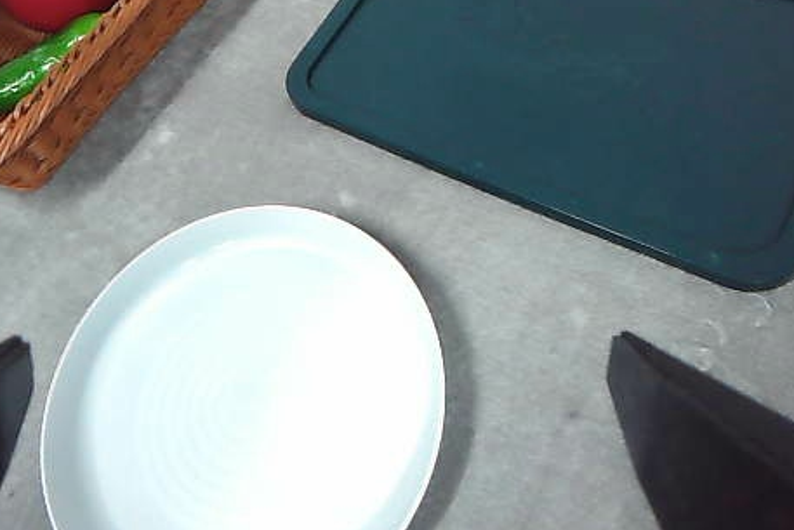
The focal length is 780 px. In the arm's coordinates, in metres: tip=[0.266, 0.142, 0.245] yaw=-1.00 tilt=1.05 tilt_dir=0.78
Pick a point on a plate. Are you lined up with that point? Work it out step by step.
Plate: pixel (245, 409)
Where the gripper would land if lowered vertically: below the image
Gap right in the image ≈ -0.105 m
Gap up in the image ≈ 0.075 m
Image right, in the arm's axes = (cos(yaw), sin(yaw)) = (cos(-1.00), sin(-1.00)) = (0.540, -0.841)
Image up, in the arm's axes = (-sin(yaw), cos(yaw)) = (0.841, 0.540)
Move = gap right * image right + gap up * image up = -0.105 * (0.540, -0.841) + 0.075 * (0.841, 0.540) = (0.006, 0.129) m
New position = tip + move = (0.266, 0.142) + (0.006, 0.129) = (0.272, 0.271) m
Length of the move = sqrt(0.006^2 + 0.129^2) = 0.129 m
Lined up (within 0.02 m)? 0.129 >= 0.02, so no
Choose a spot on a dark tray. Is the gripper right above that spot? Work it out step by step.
Dark tray: pixel (662, 99)
Where the gripper would land if lowered vertically: below the image
Gap right in the image ≈ 0.100 m
Gap up in the image ≈ 0.200 m
Image right, in the arm's axes = (cos(yaw), sin(yaw)) = (cos(-1.00), sin(-1.00)) = (0.540, -0.841)
Image up, in the arm's axes = (-sin(yaw), cos(yaw)) = (0.841, 0.540)
Move = gap right * image right + gap up * image up = 0.100 * (0.540, -0.841) + 0.200 * (0.841, 0.540) = (0.222, 0.024) m
New position = tip + move = (0.266, 0.142) + (0.222, 0.024) = (0.488, 0.166) m
Length of the move = sqrt(0.222^2 + 0.024^2) = 0.223 m
Lined up (within 0.02 m)? 0.223 >= 0.02, so no
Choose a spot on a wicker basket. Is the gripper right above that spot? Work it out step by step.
Wicker basket: pixel (14, 148)
Where the gripper would land if lowered vertically: below the image
Gap right in the image ≈ -0.214 m
Gap up in the image ≈ 0.199 m
Image right, in the arm's axes = (cos(yaw), sin(yaw)) = (cos(-1.00), sin(-1.00)) = (0.540, -0.841)
Image up, in the arm's axes = (-sin(yaw), cos(yaw)) = (0.841, 0.540)
Move = gap right * image right + gap up * image up = -0.214 * (0.540, -0.841) + 0.199 * (0.841, 0.540) = (0.052, 0.287) m
New position = tip + move = (0.266, 0.142) + (0.052, 0.287) = (0.318, 0.429) m
Length of the move = sqrt(0.052^2 + 0.287^2) = 0.292 m
Lined up (within 0.02 m)? 0.292 >= 0.02, so no
